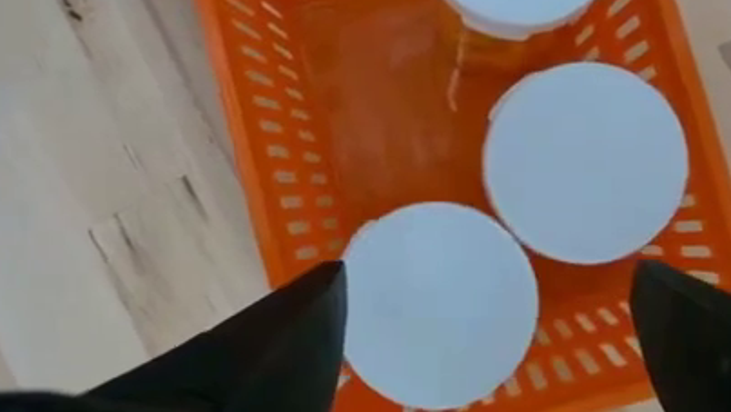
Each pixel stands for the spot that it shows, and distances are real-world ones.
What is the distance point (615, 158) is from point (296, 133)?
0.304 feet

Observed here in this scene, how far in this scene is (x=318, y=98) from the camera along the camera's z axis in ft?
0.656

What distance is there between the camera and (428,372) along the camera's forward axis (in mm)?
128

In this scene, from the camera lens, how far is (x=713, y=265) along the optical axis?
0.140 m

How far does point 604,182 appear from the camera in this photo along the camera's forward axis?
12.3 cm

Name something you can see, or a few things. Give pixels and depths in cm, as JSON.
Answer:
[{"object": "orange basket", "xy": [238, 126], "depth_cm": 14.5}]

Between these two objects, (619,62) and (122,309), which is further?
(122,309)

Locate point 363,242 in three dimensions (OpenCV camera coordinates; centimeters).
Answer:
(0.0, 0.8, 13.0)

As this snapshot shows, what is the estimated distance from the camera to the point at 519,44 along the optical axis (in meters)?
0.174

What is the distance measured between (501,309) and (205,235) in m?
0.116

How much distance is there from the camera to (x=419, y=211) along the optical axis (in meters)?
0.128

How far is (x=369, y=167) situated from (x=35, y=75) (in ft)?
0.394

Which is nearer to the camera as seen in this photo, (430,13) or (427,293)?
(427,293)

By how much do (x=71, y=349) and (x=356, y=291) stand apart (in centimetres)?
12.9

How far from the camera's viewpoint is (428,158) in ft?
0.644

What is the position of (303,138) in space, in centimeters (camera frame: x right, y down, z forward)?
(-1.8, -2.0, 18.1)

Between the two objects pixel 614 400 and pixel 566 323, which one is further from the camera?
pixel 566 323

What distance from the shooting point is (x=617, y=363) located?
0.471 feet
